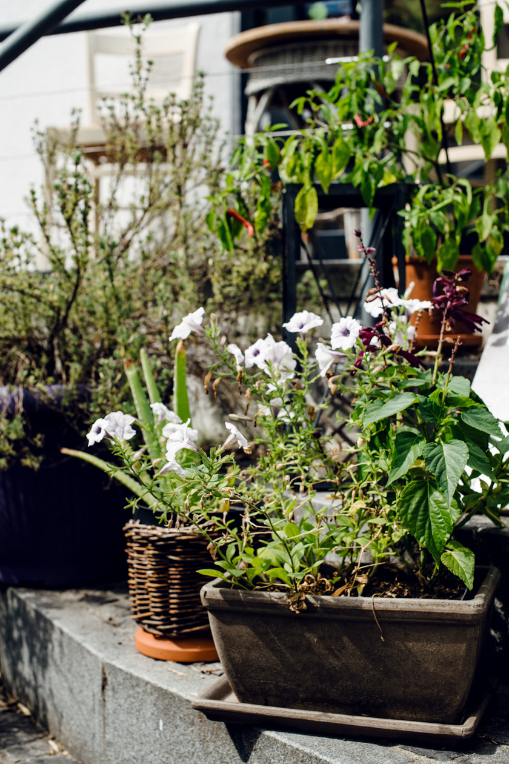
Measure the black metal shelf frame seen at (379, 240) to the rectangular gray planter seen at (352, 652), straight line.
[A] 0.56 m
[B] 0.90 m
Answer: [B]
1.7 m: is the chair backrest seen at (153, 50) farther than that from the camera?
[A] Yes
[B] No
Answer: [A]
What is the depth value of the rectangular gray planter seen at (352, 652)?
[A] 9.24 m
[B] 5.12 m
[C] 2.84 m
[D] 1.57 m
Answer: [D]
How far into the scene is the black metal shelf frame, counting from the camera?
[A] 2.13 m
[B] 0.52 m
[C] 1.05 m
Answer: [A]
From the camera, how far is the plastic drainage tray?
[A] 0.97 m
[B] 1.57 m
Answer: [B]
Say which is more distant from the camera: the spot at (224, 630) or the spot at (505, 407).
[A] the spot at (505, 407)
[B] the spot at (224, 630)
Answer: [A]
